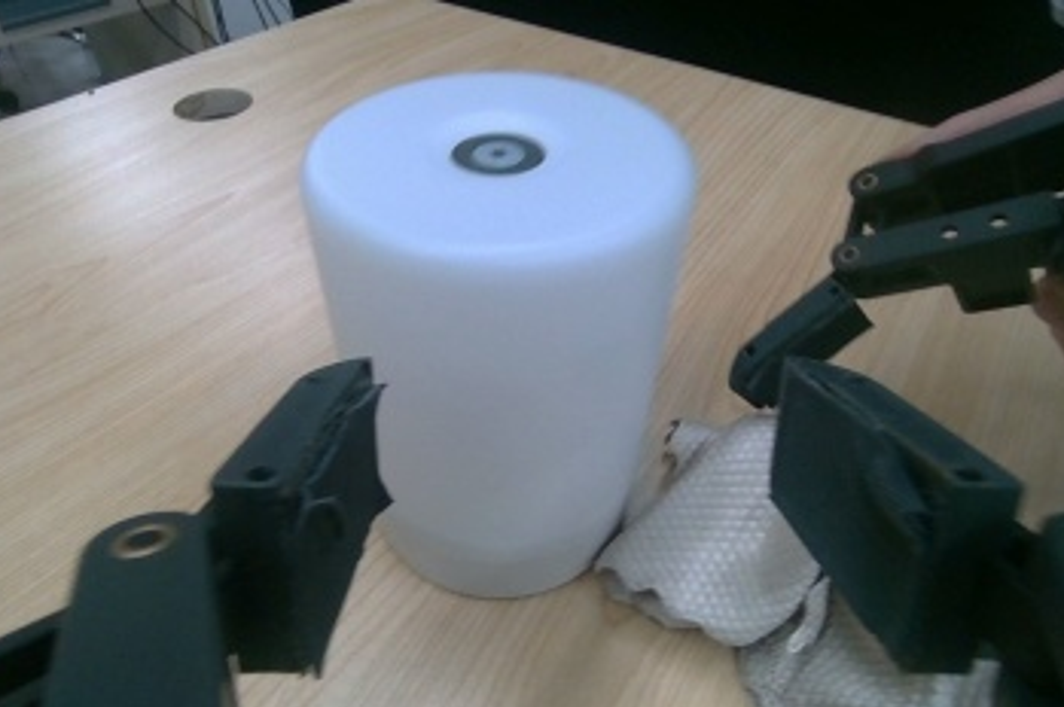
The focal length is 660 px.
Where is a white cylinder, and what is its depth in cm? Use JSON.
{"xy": [498, 184], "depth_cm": 13.1}
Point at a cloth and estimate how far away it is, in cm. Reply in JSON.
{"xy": [708, 565], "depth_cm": 17.8}
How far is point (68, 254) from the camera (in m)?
0.312
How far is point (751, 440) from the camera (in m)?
0.185
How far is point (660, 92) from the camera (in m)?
0.444
